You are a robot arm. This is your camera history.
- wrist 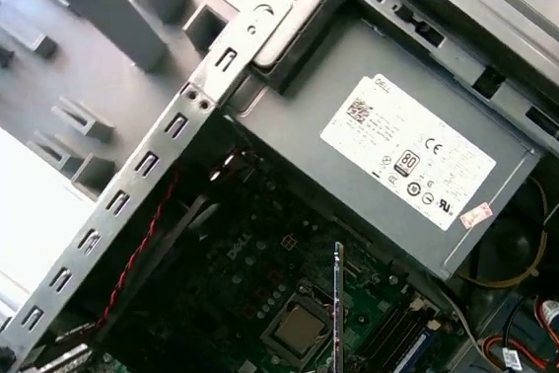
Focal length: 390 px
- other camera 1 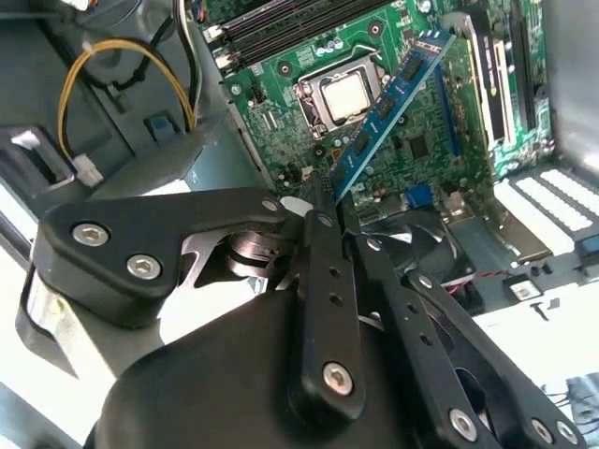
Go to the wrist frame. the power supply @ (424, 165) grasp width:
0.081 m
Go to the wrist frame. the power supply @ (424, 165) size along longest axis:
0.118 m
